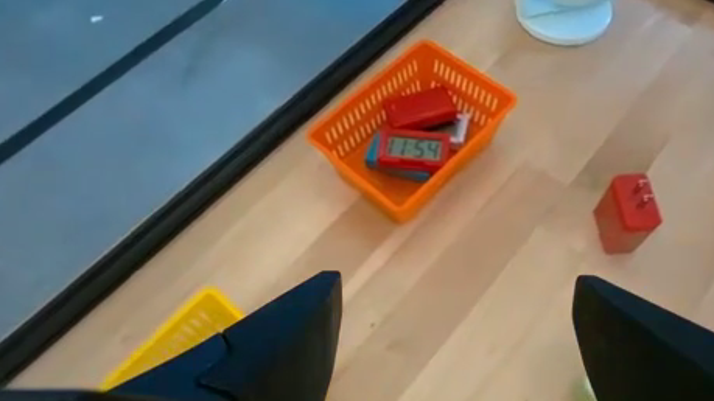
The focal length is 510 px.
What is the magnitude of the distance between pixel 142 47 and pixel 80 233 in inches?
28.94

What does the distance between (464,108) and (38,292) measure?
1376 millimetres

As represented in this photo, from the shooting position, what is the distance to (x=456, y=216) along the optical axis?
17.32 inches

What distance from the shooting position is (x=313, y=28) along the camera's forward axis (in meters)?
1.834

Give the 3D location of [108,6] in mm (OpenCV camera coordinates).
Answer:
(-928, -727, 1994)

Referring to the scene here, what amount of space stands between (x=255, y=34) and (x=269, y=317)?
1.892m

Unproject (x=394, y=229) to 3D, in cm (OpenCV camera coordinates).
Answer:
(3.4, 2.5, 44.1)

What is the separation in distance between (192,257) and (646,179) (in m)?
0.381

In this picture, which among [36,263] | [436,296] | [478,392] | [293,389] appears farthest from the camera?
[36,263]

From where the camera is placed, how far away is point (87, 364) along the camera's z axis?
1.362 feet

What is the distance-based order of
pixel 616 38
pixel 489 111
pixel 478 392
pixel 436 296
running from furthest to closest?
pixel 616 38 > pixel 489 111 > pixel 436 296 > pixel 478 392

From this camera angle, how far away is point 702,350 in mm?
65

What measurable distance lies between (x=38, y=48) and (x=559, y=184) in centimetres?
204.2

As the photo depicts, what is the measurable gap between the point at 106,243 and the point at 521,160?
133.0cm

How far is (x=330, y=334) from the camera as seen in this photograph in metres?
0.097

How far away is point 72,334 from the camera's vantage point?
0.429 metres

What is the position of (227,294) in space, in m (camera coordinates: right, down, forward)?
(-0.106, 0.078, 0.430)

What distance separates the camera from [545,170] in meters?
0.453

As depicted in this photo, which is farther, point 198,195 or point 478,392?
point 198,195

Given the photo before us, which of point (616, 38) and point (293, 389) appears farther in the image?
point (616, 38)

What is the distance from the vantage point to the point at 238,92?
171.1cm

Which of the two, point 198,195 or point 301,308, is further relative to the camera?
point 198,195

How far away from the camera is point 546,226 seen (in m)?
0.425
